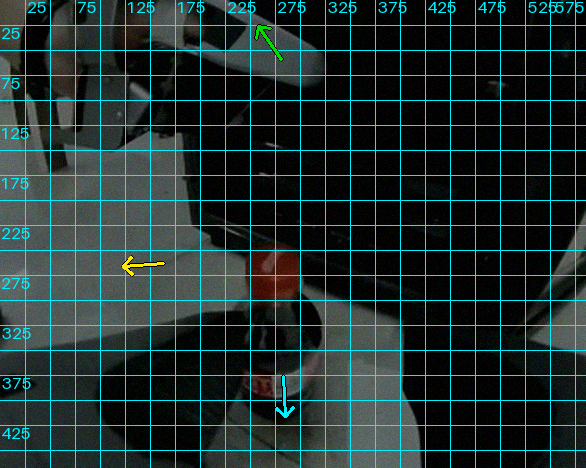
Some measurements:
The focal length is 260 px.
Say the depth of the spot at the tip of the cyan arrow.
approximately 208 mm
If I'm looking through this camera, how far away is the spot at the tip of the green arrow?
approximately 107 mm
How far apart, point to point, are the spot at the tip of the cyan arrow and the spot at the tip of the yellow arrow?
approximately 299 mm
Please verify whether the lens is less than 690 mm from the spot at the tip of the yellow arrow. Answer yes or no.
yes
